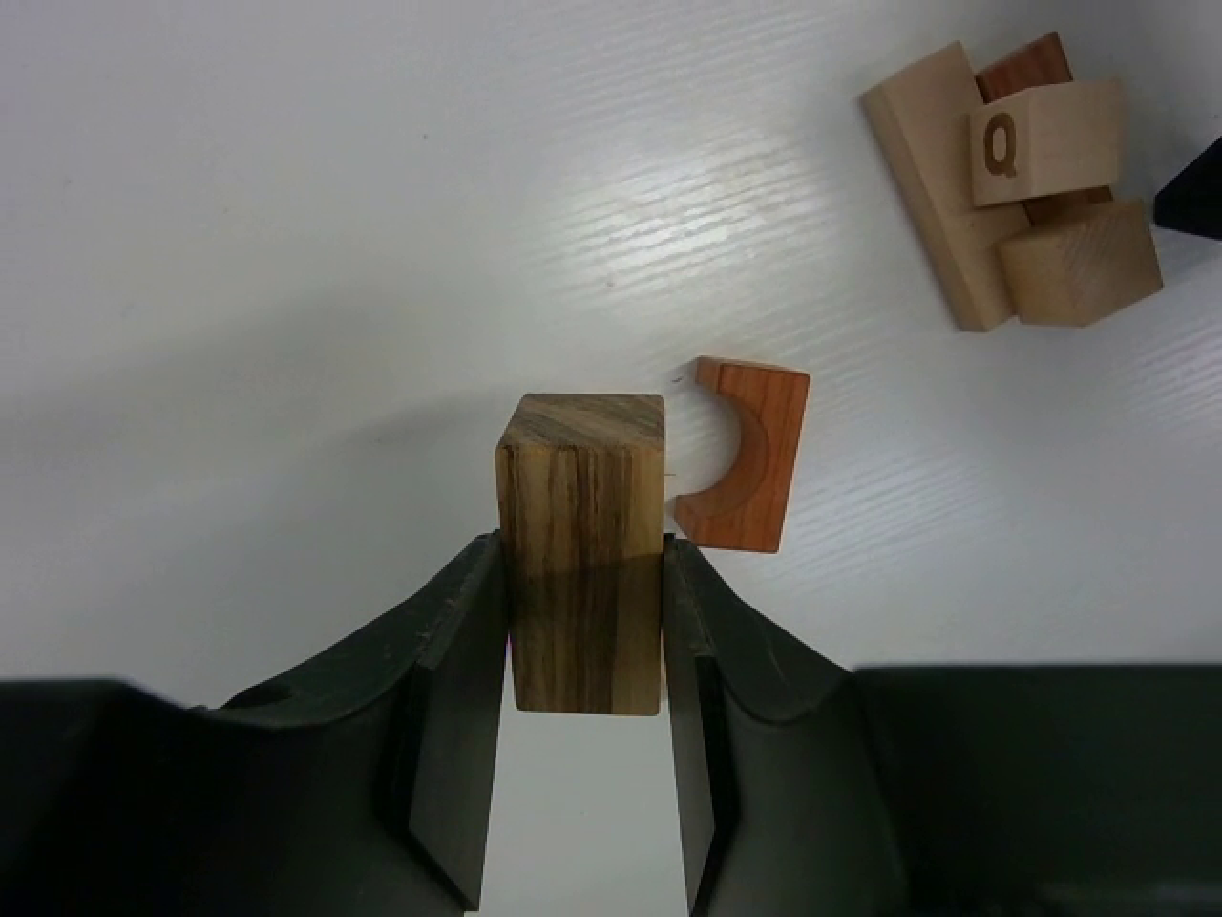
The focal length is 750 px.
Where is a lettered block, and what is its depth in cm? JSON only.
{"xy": [1045, 142], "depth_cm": 21.4}
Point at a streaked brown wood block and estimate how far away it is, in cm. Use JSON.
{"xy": [579, 457], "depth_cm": 12.8}
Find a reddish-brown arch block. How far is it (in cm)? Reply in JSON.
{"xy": [736, 514], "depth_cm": 24.4}
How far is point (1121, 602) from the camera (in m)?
0.303
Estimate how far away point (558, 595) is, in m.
0.140
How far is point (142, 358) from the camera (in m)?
0.233
